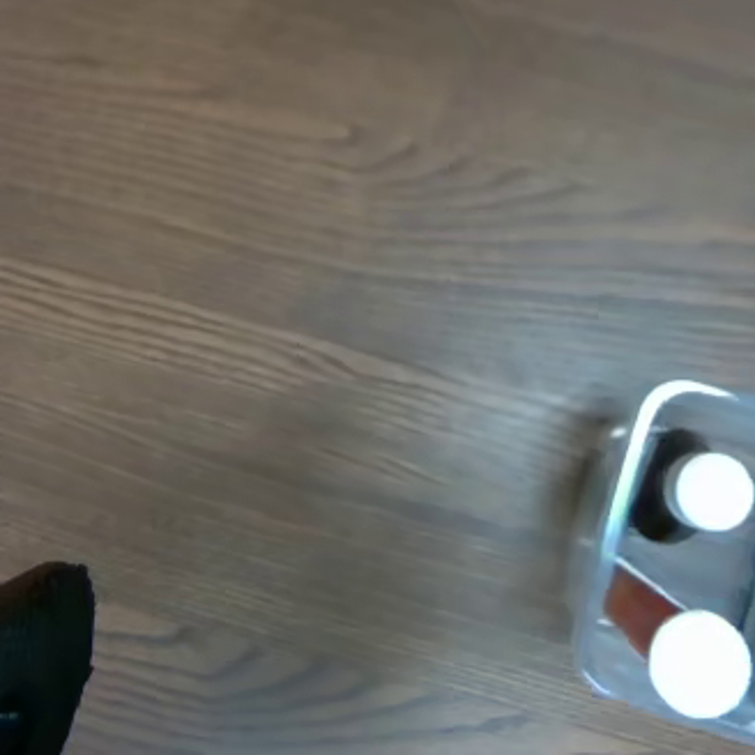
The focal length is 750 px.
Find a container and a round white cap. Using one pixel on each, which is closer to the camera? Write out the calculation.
Container: pixel (707, 583), depth ~ 39.5 cm
Round white cap: pixel (698, 650), depth ~ 25.4 cm
Comparison: 25.4 < 39.5
Answer: round white cap
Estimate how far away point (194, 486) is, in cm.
39.3
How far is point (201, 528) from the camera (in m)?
0.390
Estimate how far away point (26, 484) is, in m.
0.390
